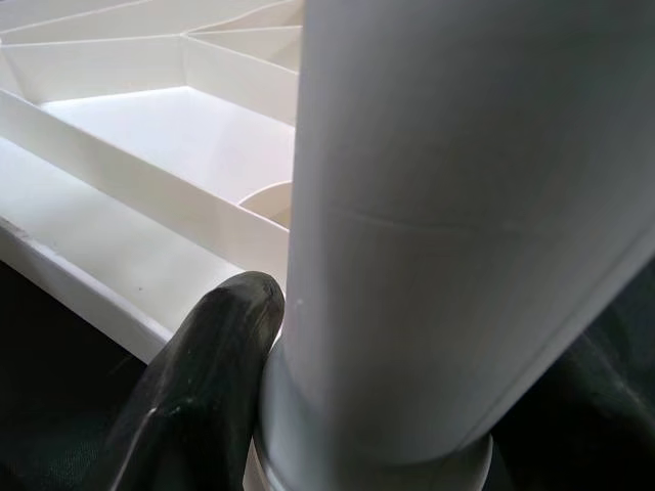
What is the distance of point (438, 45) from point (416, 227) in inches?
0.81

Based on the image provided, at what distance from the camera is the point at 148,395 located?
5.7 cm

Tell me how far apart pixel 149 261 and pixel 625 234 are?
0.535ft

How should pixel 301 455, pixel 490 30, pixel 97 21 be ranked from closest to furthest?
1. pixel 490 30
2. pixel 301 455
3. pixel 97 21

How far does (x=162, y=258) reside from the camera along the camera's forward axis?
0.568 feet

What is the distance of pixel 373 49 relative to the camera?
4.6cm

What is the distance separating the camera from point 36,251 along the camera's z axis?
0.13 m

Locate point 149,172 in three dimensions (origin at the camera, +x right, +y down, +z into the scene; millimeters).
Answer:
(-75, -28, 174)

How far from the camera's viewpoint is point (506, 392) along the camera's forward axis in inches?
2.24

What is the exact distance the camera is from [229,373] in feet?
0.20

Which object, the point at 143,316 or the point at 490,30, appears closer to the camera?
the point at 490,30

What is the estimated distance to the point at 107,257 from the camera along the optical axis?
0.17 metres

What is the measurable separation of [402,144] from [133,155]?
6.24 inches

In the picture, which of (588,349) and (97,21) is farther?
(97,21)

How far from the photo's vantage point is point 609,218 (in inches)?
2.01

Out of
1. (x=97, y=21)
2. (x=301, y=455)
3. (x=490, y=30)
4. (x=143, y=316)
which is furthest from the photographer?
(x=97, y=21)

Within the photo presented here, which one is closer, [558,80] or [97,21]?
[558,80]

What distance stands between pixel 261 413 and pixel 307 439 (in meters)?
0.01

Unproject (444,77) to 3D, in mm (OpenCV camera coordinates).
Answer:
(12, -17, 43)

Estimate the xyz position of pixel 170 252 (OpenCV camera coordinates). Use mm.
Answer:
(-67, 5, 176)

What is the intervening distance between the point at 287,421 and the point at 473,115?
51 mm

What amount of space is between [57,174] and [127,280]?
0.09m

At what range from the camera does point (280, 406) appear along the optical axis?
65mm
